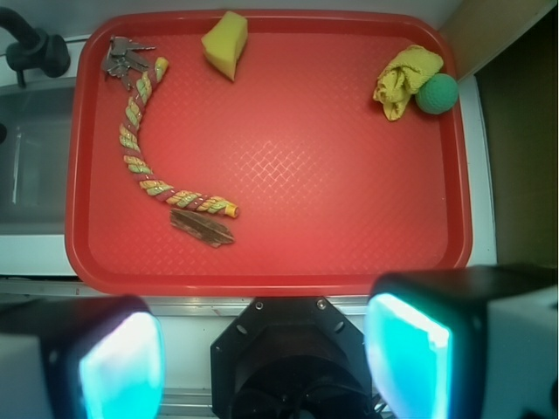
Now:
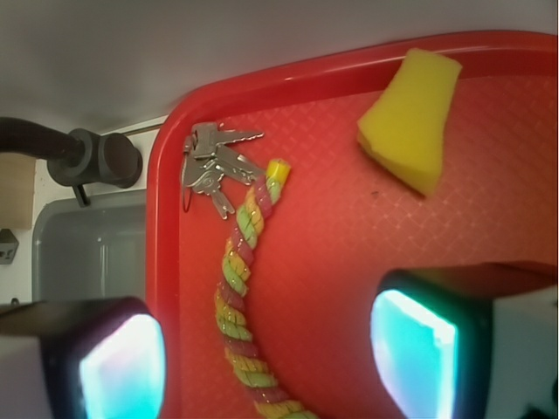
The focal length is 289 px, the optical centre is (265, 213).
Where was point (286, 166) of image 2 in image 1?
[166, 61]
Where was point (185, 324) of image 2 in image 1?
[96, 152]
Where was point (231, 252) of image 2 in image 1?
[132, 102]
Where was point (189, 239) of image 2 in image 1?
[103, 103]
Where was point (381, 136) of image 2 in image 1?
[210, 45]
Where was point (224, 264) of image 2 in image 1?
[127, 108]
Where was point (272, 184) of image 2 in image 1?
[158, 69]
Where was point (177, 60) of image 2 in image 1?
out of view
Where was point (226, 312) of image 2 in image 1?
[126, 134]
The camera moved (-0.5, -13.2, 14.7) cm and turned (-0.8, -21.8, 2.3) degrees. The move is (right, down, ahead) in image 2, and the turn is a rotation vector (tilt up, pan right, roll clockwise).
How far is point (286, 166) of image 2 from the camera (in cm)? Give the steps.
Match in image 1: (166, 61)
Lens distortion: small
With the camera's turn undone = (166, 61) rotated by (0.8, 21.8, -2.3) degrees = (274, 66)
Shift in y = 66 - 166 = -100 px
Pixels from centre = 66 - 213 = -147 px
Depth = (focal length * move down - pixels from centre * move ahead) / shift = (289 * (-13.2) - (-147) * 14.7) / (-100) = (-3814.8 - (-2160.9)) / (-100) = -1653.9 / (-100) = 16.5 cm
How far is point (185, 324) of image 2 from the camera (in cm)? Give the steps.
Match in image 1: (96, 152)
Lens distortion: small
With the camera's turn undone = (96, 152) rotated by (0.8, 21.8, -2.3) degrees = (219, 160)
Shift in y = 160 - 324 = -164 px
Pixels from centre = 160 - 213 = -53 px
Depth = (focal length * move down - pixels from centre * move ahead) / shift = (289 * (-13.2) - (-53) * 14.7) / (-164) = (-3814.8 - (-779.1)) / (-164) = -3035.7 / (-164) = 18.5 cm
